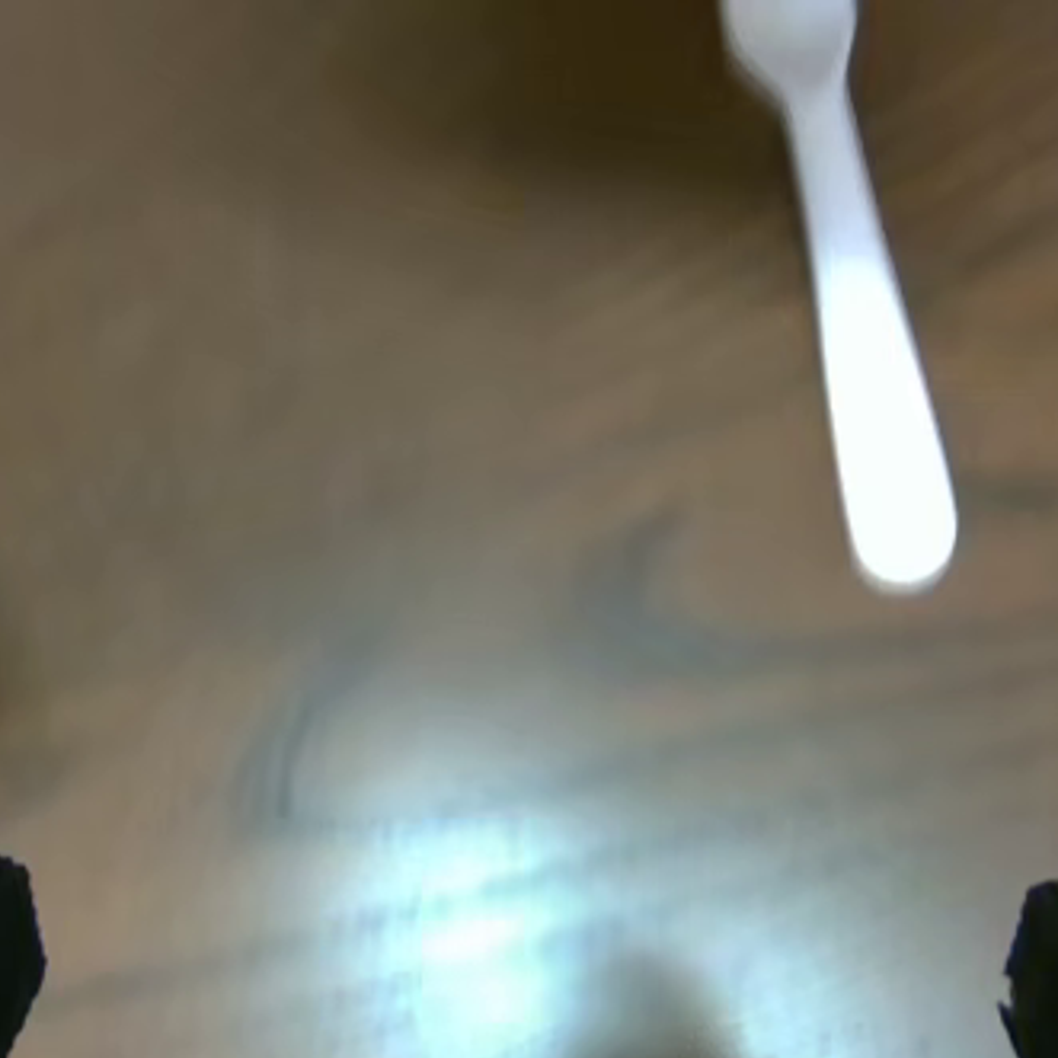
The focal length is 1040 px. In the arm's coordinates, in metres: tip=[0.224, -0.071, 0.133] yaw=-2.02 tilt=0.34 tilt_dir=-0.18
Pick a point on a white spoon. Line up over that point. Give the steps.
White spoon: pixel (883, 433)
Where the gripper would land: (578, 660)
Error right in the image ≈ 0.066 m
Error up in the image ≈ 0.052 m
Image right, in the arm's axes = (cos(yaw), sin(yaw)) = (cos(-2.02), sin(-2.02)) = (-0.434, -0.901)
Image up, in the arm's axes = (-sin(yaw), cos(yaw)) = (0.901, -0.434)
Move = error right * image right + error up * image up = 0.066 * (-0.434, -0.901) + 0.052 * (0.901, -0.434) = (0.018, -0.082) m
Goal = tip + move = (0.224, -0.071) + (0.018, -0.082) = (0.242, -0.153) m
Distance to move = sqrt(0.018^2 + (-0.082)^2) = 0.084 m
Already lined up (within 0.02 m)? 0.084 >= 0.02, so no
